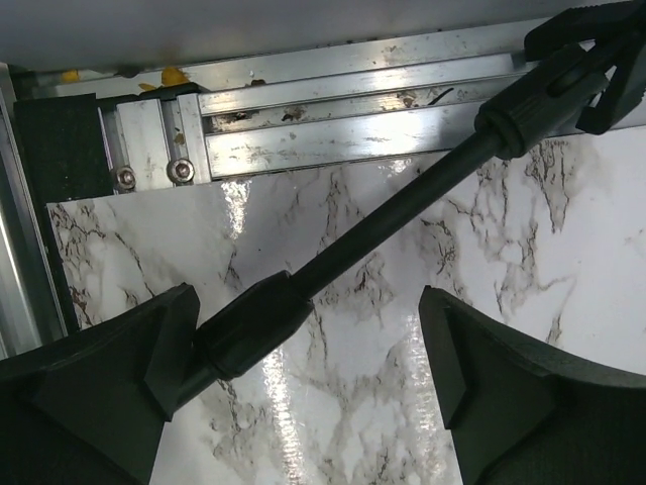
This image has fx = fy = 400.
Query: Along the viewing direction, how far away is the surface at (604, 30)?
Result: Close to 133 mm.
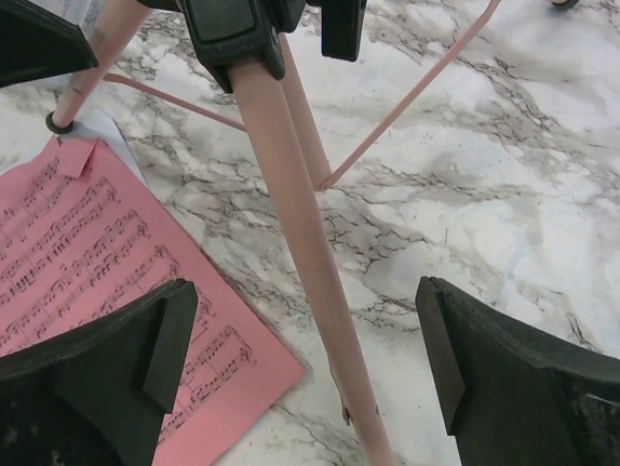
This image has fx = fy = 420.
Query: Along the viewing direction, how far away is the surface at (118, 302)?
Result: Close to 334 mm.
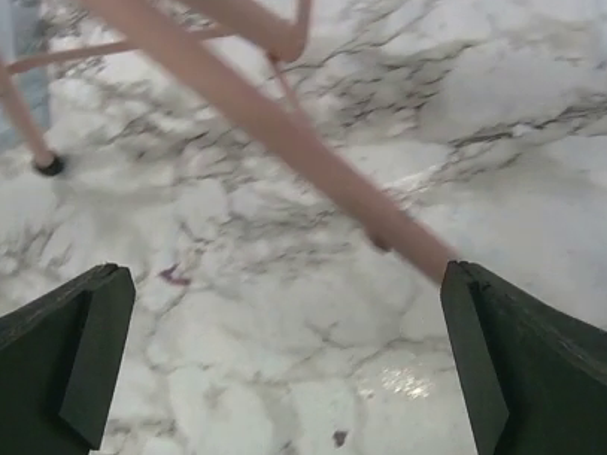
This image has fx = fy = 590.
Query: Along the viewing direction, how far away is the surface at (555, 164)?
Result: Close to 273 mm.
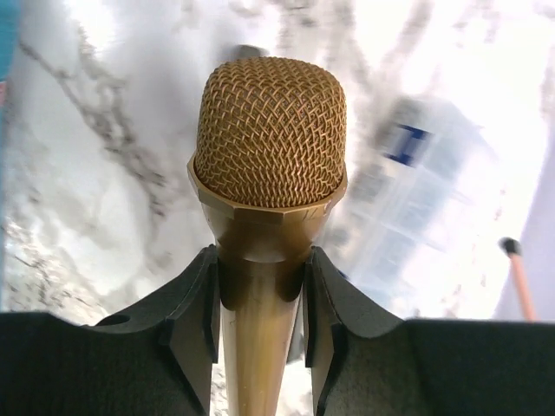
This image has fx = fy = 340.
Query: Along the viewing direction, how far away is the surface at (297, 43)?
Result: Close to 201 mm.
